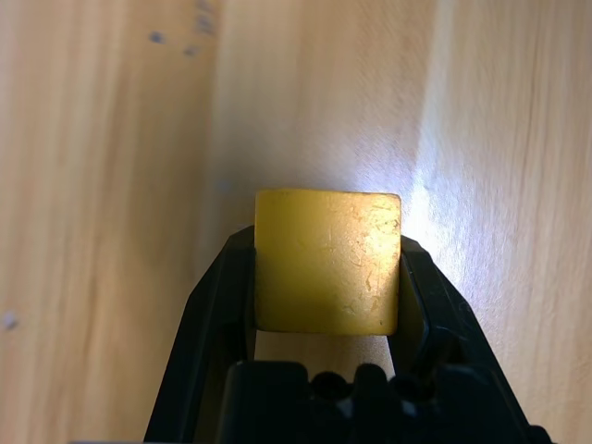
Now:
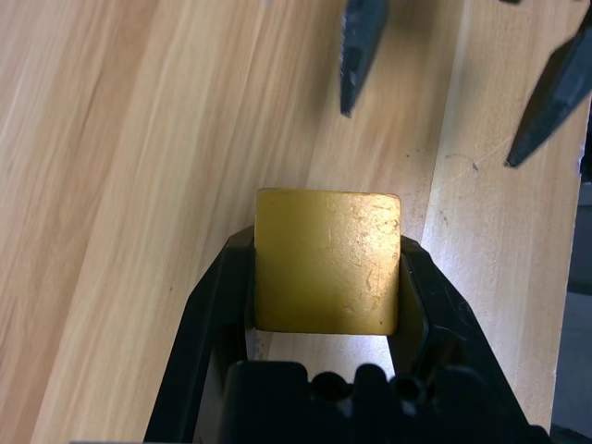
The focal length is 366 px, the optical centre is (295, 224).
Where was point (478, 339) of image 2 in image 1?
on the gripper
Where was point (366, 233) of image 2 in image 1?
moved
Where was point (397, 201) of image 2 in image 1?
moved
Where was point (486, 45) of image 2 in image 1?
out of view
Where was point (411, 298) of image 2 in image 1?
on the gripper
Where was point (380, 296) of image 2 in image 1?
moved
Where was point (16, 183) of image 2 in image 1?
out of view
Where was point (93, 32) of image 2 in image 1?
out of view
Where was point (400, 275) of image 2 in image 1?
on the gripper
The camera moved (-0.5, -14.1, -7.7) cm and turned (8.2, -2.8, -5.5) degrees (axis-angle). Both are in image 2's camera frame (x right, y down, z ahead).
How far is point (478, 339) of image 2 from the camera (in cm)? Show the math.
Same point in image 1: it moves with the camera, so can't triangulate
Depth by eye ≈ 7.6 cm
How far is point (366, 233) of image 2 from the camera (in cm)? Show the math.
Same point in image 1: it moved, so can't triangulate
Depth by eye ≈ 10.0 cm
